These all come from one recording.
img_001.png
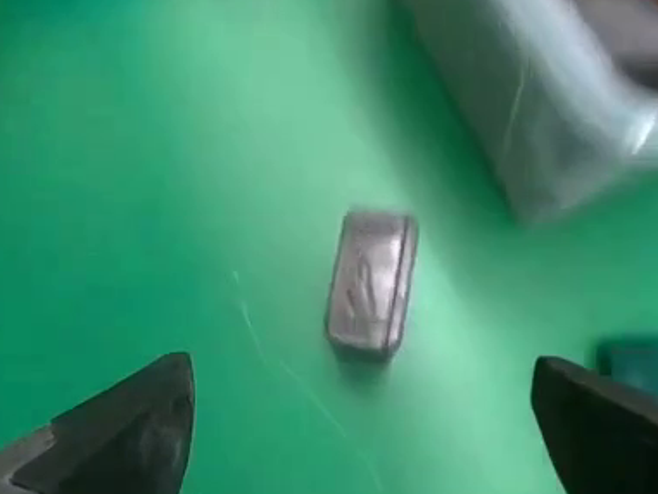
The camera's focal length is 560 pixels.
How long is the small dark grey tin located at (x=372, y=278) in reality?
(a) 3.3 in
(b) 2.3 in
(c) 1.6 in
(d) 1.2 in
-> b
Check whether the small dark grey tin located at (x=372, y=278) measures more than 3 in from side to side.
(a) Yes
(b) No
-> b
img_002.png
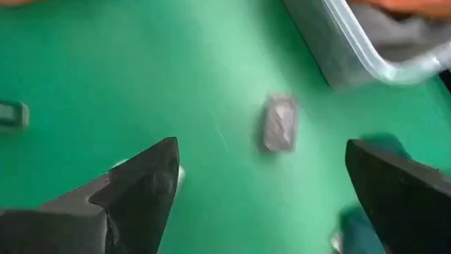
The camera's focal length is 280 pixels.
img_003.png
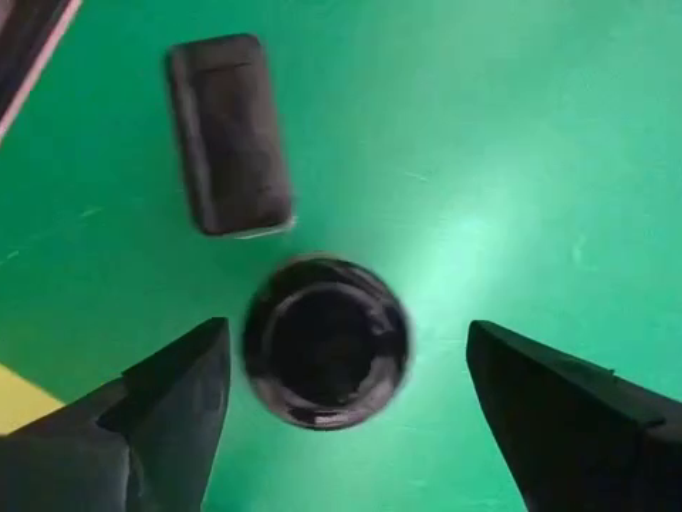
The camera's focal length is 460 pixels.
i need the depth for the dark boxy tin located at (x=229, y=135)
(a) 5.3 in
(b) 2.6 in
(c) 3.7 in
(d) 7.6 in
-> a
